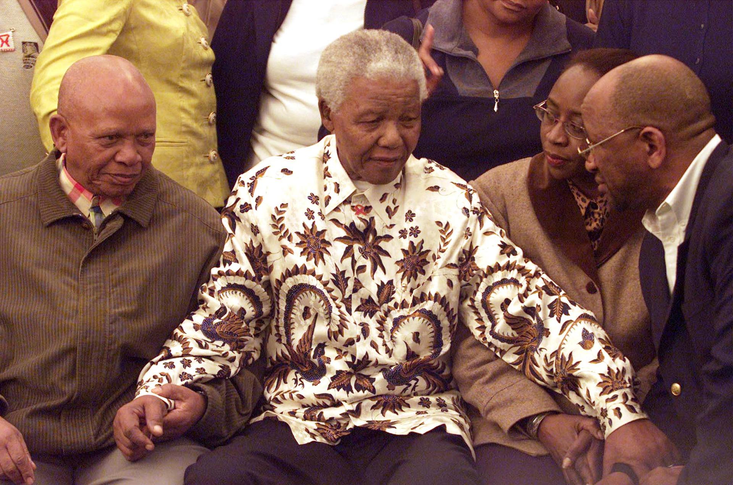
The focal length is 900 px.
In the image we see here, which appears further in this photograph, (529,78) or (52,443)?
(529,78)

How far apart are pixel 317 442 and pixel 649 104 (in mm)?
1343

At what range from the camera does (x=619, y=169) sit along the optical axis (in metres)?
2.48

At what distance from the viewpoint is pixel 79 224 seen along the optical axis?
270 cm

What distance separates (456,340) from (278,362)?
0.57 metres

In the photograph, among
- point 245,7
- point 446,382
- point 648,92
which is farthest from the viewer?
point 245,7

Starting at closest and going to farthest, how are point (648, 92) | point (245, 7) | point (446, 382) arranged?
point (648, 92), point (446, 382), point (245, 7)

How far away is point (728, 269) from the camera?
223 centimetres

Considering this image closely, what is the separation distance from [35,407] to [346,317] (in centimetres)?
93

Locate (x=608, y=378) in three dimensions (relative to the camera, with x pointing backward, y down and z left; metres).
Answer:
(-2.60, 0.39, -0.69)

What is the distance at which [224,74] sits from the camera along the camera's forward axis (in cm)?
364

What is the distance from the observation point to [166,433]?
2582mm

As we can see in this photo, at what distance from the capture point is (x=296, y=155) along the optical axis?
9.48 ft

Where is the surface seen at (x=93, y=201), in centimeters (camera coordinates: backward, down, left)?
(-273, -12, 83)

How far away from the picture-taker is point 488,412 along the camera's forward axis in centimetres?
275

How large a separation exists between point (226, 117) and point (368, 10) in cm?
72

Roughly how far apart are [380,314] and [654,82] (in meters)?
1.02

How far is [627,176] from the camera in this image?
2480mm

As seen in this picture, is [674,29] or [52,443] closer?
[52,443]

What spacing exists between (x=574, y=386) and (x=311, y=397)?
0.78 metres

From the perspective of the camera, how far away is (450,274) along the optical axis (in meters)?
2.76

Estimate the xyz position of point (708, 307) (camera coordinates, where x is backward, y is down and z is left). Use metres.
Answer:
(-2.36, 0.17, -0.89)

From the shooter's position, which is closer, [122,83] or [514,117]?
[122,83]
